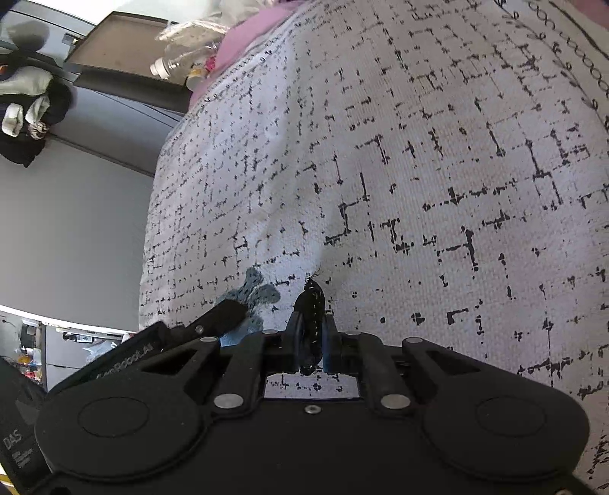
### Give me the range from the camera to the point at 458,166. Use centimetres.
Somewhere near 15.4 centimetres.

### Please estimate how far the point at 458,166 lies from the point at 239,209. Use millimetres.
Roughly 227 millimetres.

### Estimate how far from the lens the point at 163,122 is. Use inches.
The camera is 43.7 inches from the point at 163,122.

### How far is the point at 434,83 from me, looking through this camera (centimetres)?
I'd estimate 17.1 centimetres.

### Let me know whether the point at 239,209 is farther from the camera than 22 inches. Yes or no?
No

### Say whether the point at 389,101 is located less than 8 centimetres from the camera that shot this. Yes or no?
No

